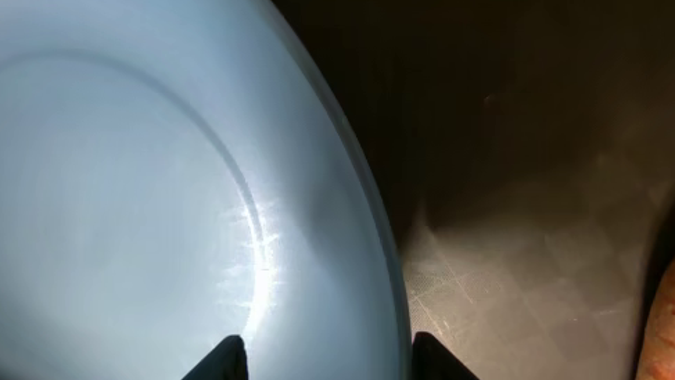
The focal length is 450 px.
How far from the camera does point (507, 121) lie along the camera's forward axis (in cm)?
11.2

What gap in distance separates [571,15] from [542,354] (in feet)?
0.289

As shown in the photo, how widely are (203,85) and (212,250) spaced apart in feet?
0.149

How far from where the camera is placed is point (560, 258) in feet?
0.388

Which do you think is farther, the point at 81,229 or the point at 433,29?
the point at 81,229

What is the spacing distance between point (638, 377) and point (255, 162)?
0.114 m

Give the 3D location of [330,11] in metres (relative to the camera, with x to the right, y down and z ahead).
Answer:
(-0.002, -0.044, 0.112)

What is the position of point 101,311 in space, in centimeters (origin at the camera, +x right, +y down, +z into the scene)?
(-7.5, 3.8, 13.8)

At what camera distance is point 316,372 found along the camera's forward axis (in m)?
0.122

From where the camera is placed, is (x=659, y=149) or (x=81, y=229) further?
(x=81, y=229)

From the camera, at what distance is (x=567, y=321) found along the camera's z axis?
12.3cm

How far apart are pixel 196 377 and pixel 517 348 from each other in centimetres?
9.3

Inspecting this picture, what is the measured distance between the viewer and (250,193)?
0.386 feet

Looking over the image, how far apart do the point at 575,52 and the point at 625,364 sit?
0.084 meters

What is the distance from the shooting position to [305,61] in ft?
0.364

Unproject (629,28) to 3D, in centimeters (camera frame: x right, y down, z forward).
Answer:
(6.4, -3.5, 10.2)

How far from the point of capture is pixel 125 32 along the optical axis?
4.26 inches

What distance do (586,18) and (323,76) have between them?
0.200ft

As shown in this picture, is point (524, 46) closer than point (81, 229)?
Yes

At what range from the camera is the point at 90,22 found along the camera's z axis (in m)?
0.109

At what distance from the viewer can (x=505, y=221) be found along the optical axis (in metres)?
0.118
